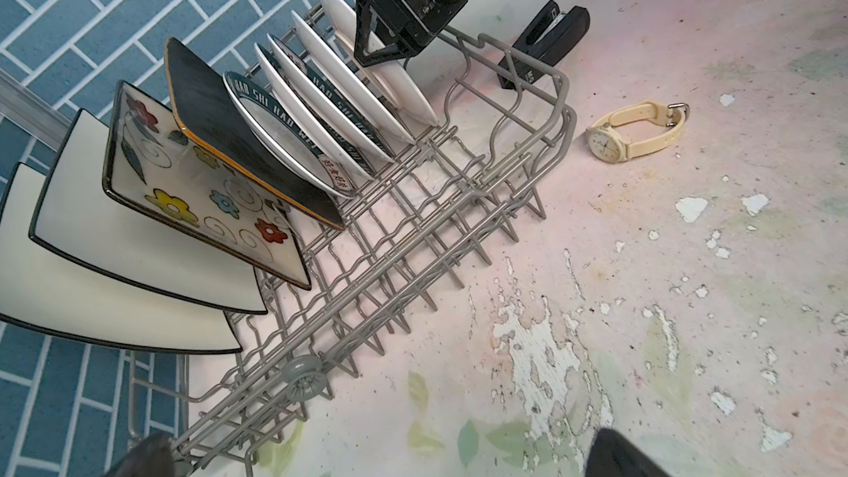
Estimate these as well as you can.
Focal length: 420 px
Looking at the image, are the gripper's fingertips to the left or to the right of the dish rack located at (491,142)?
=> Left
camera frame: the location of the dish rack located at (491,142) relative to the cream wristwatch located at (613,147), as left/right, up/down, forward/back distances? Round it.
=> Left 8 cm, then up 1 cm, then forward 7 cm
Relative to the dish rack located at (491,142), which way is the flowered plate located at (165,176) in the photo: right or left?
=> Left
